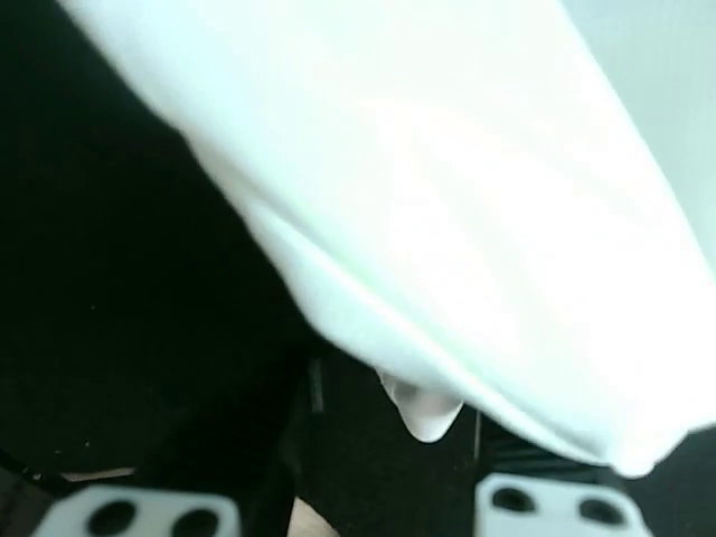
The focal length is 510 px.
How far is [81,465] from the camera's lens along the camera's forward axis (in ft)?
0.563

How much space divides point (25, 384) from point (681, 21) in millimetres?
197

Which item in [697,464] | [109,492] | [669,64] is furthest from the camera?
[697,464]

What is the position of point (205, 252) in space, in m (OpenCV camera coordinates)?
(-0.039, -0.003, 0.134)

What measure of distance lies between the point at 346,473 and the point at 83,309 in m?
0.097

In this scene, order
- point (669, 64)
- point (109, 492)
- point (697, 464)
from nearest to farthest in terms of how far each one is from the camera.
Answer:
1. point (109, 492)
2. point (669, 64)
3. point (697, 464)

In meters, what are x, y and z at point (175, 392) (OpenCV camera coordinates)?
(-0.055, 0.040, 0.156)

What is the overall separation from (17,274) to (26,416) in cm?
5.3

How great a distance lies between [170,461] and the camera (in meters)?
0.085

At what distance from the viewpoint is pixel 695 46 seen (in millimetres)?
106

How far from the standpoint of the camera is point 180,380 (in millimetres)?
154

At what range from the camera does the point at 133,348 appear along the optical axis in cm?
14.9

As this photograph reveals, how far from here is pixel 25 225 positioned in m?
0.132

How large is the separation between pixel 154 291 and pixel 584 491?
0.113 metres

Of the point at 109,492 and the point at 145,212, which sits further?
the point at 145,212

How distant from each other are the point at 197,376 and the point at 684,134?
0.142 meters

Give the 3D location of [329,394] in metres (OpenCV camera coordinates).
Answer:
(-0.007, 0.040, 0.154)

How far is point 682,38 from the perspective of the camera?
10.6 centimetres

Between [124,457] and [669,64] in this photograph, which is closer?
[669,64]

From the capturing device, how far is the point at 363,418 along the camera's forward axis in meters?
0.158

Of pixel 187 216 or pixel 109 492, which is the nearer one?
pixel 109 492

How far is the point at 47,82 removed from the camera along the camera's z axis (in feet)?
0.381

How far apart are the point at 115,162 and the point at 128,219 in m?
0.015
